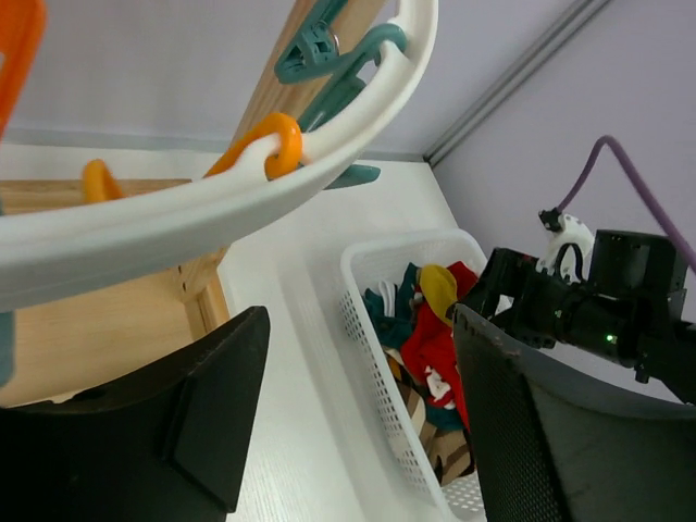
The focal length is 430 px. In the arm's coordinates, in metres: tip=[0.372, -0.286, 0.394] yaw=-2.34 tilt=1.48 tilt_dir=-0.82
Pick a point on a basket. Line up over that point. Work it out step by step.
Basket: pixel (381, 260)
Spot straight below the gripper: (170, 462)
Offset right in the image ≈ 0.203 m
Offset up in the image ≈ 0.262 m
Image right, in the arm's axes = (cos(yaw), sin(yaw)) = (cos(-2.34), sin(-2.34)) = (-0.696, -0.718)
Image up, in the arm's axes = (-sin(yaw), cos(yaw)) = (0.718, -0.696)
Move = offset right × image right + offset up × image up = 0.203 × (-0.696, -0.718) + 0.262 × (0.718, -0.696) = (0.047, -0.328) m
Target = tip + move = (0.372, -0.286) + (0.047, -0.328) = (0.419, -0.614) m
Distance to move = √(0.047² + (-0.328)²) = 0.331 m
Already lined up (within 0.02 m)? 0.331 ≥ 0.02, so no
